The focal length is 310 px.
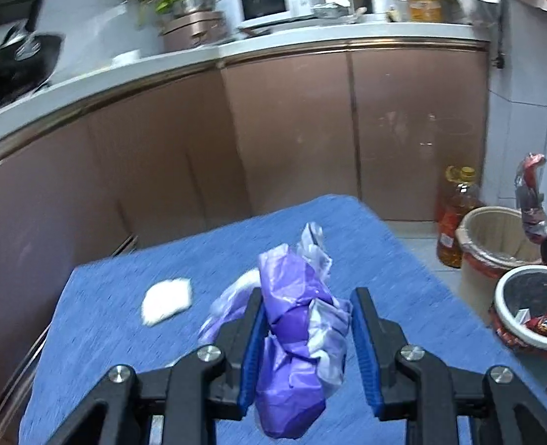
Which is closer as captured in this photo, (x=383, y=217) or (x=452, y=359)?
(x=452, y=359)

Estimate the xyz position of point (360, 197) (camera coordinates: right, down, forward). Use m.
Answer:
(0.316, -0.092, 1.074)

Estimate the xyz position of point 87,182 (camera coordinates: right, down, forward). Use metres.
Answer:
(-0.386, -0.078, 0.536)

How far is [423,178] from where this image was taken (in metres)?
0.95

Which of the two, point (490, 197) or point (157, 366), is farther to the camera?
point (490, 197)

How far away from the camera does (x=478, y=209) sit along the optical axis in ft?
2.36

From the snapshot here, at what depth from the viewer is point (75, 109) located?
0.48 meters

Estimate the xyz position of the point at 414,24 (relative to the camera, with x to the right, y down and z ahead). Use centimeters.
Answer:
(39.2, -58.2, 67.4)

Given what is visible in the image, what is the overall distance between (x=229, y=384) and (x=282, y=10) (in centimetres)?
155.7

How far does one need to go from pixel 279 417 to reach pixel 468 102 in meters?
1.00

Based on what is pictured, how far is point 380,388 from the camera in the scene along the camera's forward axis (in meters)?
0.07

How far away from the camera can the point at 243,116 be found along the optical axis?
104.6cm

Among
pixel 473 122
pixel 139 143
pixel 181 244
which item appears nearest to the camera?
pixel 181 244

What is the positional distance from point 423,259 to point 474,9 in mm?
844

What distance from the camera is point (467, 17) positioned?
0.56m

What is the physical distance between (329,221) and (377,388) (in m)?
0.44

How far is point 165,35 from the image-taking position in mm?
1198

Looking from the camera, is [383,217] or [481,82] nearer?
[481,82]

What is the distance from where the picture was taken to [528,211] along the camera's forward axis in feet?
0.49

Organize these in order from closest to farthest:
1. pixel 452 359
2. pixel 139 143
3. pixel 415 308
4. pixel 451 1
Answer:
1. pixel 452 359
2. pixel 415 308
3. pixel 139 143
4. pixel 451 1

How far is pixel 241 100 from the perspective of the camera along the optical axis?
3.329ft

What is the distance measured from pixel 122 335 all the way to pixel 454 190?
97.2cm

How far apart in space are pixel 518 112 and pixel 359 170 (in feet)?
1.88
